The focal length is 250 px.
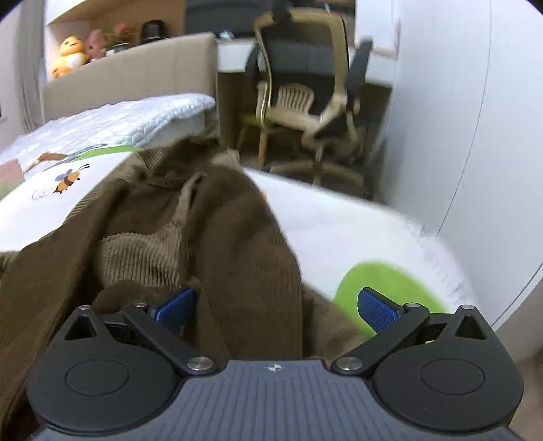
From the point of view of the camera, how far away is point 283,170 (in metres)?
1.31

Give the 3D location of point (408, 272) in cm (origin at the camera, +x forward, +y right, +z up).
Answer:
(21.2, 12.5, -3.9)

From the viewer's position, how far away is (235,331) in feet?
0.38

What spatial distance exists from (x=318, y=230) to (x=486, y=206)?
0.48 metres

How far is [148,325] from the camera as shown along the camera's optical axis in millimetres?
71

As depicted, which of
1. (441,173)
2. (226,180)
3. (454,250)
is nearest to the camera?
(226,180)

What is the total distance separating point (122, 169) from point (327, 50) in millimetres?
1115

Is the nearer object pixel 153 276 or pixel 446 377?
pixel 446 377

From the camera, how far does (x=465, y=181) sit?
1.685ft

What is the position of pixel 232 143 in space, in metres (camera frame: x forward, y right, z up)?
(1.486, -0.267, 0.543)

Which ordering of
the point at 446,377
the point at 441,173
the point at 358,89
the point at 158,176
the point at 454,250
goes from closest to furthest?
the point at 446,377
the point at 158,176
the point at 454,250
the point at 441,173
the point at 358,89

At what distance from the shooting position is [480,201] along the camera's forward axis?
0.45m

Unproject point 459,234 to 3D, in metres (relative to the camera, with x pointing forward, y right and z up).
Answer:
(0.546, 0.490, -0.010)

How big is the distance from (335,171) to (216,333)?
122.5cm

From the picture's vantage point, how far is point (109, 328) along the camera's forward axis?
0.07 meters

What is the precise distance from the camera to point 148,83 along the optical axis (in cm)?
104.1

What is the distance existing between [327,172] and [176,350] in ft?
4.18

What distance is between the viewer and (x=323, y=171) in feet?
4.06

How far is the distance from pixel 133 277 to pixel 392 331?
142mm

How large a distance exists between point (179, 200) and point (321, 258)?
0.13 metres

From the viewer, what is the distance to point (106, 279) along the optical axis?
0.14m

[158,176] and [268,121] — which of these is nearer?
[158,176]
